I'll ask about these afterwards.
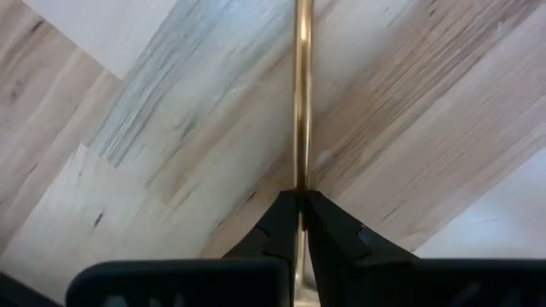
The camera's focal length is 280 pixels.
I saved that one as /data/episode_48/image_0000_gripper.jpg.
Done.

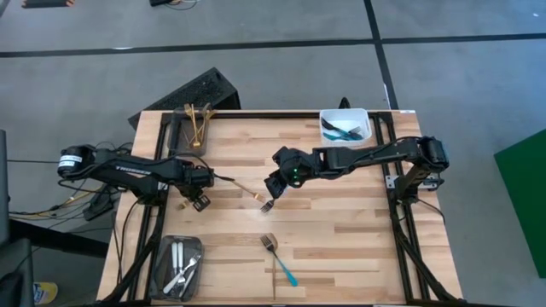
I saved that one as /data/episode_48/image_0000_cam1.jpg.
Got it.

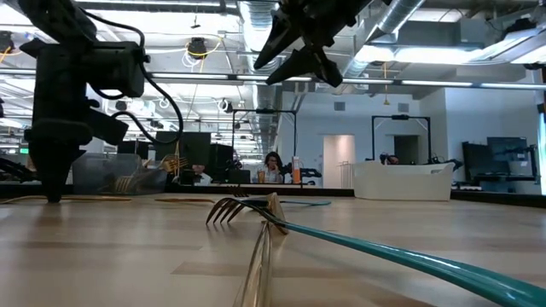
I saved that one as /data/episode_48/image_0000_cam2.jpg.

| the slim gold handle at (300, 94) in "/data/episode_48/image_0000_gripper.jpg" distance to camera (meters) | 0.092 |
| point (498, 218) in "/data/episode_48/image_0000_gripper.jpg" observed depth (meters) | 0.111 |
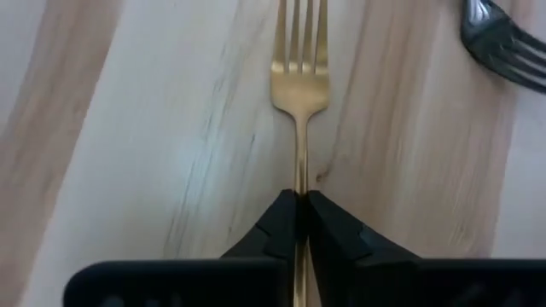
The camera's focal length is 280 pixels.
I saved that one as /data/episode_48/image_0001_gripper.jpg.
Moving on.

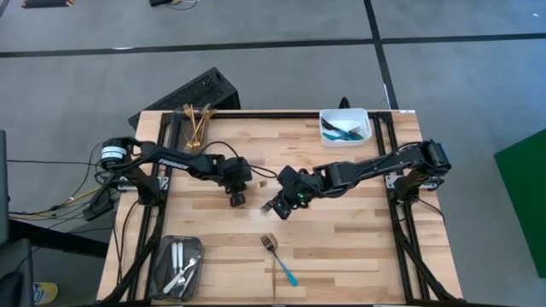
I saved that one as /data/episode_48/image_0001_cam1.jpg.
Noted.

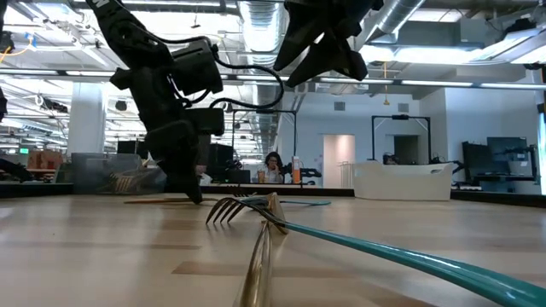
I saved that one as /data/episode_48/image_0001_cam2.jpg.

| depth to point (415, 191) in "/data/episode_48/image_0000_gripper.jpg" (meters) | 0.107 |
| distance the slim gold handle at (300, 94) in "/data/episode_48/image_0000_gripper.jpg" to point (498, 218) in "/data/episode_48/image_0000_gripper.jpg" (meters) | 0.096 |
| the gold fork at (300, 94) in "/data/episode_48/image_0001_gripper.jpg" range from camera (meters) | 0.105 |
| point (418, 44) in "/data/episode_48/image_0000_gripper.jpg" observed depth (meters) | 0.090 |
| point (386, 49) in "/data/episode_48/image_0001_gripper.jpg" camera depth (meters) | 0.109 |
